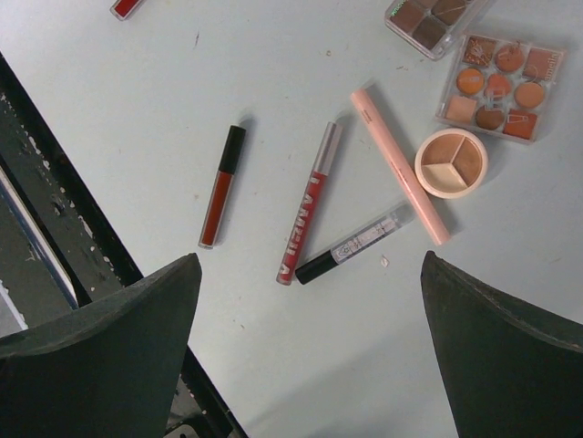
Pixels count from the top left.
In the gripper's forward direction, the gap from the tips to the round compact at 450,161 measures 4.9in.
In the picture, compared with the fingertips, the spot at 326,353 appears lower.
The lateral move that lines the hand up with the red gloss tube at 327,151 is 0.5in right.
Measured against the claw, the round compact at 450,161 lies right.
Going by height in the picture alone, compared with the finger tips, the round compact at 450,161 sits higher.
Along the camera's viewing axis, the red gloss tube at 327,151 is 11.9in out.
